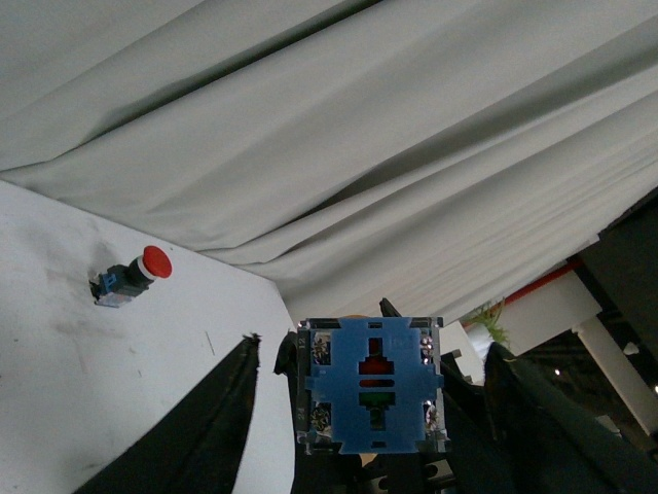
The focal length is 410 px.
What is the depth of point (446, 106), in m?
0.534
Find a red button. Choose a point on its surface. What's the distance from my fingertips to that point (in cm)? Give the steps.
Where the fingertips would meet: pixel (365, 339), depth ≈ 10.2 cm
Red button: pixel (156, 261), depth ≈ 41.8 cm
Forward = object depth - fingertip depth = 41.8 - 10.2 = 31.6 cm
Right of the fingertips ≈ -18.6 cm
Down from the fingertips ≈ -1.2 cm
Total distance = √(forward² + right² + down²) = √(31.6² + (-18.6)² + (-1.2)²) = 36.7 cm
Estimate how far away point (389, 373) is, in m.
0.097
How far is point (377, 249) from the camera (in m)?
0.939
